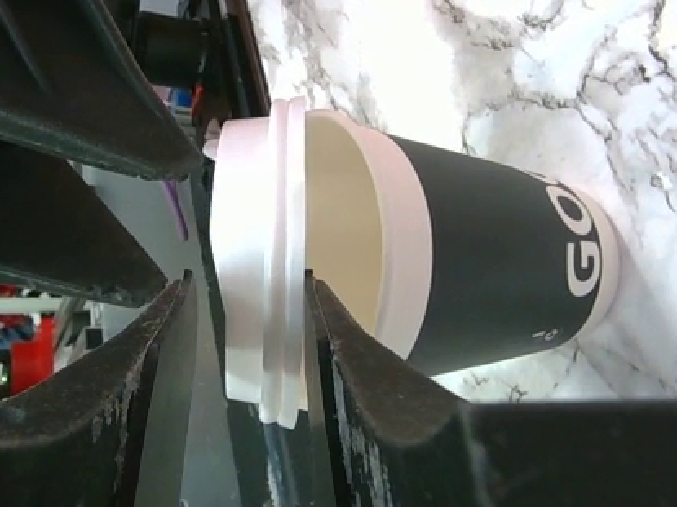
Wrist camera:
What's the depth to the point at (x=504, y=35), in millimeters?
Approximately 274 mm.
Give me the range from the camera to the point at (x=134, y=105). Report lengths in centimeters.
Approximately 15.1 cm.
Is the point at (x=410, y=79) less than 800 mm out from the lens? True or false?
True.
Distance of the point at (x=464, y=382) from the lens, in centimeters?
Approximately 29.4 cm.
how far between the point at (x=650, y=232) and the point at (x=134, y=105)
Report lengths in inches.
Approximately 6.7 in.
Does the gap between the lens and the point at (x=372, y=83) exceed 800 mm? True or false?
False.
